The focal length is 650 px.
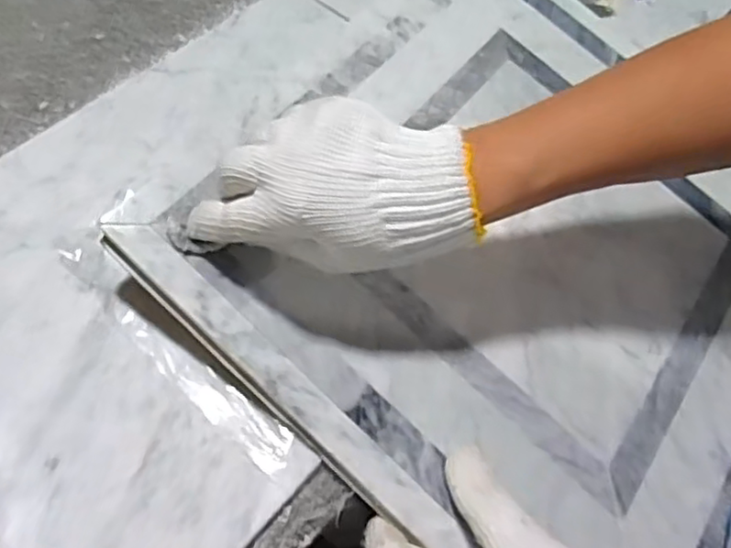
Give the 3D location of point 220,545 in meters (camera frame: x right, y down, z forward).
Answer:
(-0.073, 0.132, 0.339)

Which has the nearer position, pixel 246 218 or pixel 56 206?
pixel 246 218

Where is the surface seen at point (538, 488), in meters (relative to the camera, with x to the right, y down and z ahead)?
(0.093, 0.114, 0.388)

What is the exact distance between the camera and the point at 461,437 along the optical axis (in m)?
0.378

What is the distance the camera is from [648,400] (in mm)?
423

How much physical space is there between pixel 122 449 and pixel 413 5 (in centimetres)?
36.1

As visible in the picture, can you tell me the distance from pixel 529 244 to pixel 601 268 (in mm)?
52

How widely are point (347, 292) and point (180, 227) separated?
0.102m

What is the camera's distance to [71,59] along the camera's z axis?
50.6 centimetres

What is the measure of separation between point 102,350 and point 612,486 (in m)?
0.298

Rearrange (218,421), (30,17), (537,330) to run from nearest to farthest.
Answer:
(218,421)
(537,330)
(30,17)

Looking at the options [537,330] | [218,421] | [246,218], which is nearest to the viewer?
[246,218]

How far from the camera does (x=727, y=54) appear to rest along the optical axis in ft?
1.067

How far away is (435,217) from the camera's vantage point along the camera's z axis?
316mm

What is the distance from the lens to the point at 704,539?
0.406m

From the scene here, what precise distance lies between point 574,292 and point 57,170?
0.357 metres

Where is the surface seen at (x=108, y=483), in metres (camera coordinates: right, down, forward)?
(-0.134, 0.107, 0.346)

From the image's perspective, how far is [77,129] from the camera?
0.457 m

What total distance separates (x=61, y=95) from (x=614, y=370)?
440mm

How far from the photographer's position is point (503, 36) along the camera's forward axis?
49.2 cm

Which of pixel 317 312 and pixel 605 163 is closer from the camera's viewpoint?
pixel 605 163

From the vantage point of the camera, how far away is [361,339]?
37.8 cm

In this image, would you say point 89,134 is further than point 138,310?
Yes
